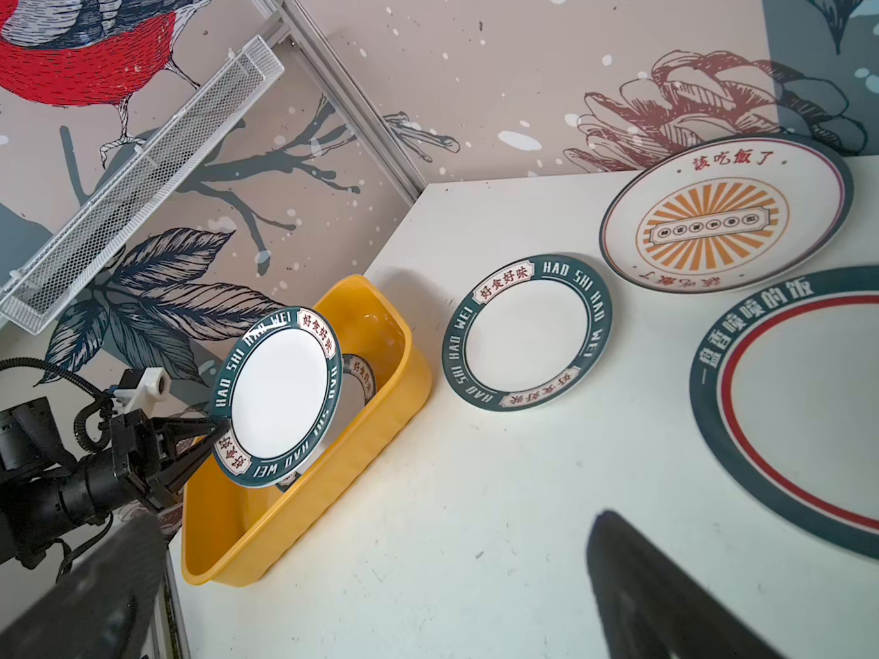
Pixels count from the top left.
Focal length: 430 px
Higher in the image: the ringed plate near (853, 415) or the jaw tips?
the ringed plate near (853, 415)
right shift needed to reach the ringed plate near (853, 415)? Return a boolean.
true
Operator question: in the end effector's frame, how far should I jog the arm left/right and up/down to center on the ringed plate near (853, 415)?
29.0 centimetres right, 9.4 centimetres down
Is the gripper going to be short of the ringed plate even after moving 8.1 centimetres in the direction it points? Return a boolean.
true
